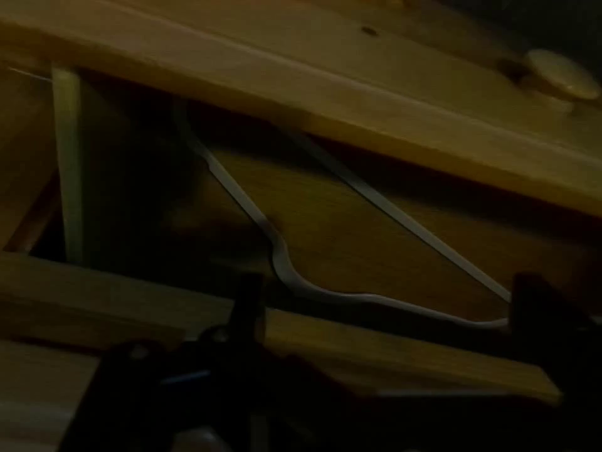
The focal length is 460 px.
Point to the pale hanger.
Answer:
(281, 265)

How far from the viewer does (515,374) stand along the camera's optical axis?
29.7 centimetres

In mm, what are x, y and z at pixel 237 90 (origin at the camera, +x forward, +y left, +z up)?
(188, 26, 55)

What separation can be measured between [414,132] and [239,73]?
0.080m

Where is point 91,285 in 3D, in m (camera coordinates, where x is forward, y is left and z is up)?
(0.245, 0.112, -0.032)

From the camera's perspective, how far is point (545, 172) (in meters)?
0.214

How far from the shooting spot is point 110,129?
0.255 m

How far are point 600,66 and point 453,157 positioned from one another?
35.18 inches

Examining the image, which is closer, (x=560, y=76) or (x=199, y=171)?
(x=560, y=76)

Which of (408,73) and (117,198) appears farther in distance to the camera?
(117,198)

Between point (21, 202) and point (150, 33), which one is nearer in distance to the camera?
point (150, 33)

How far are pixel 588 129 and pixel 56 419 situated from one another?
0.285 meters

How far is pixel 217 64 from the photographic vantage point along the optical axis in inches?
7.55

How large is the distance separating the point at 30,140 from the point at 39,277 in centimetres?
12.4

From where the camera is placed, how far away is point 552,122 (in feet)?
0.795

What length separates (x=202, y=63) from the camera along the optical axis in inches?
7.46

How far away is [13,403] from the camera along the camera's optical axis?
16.1cm

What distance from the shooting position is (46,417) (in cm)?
16.3
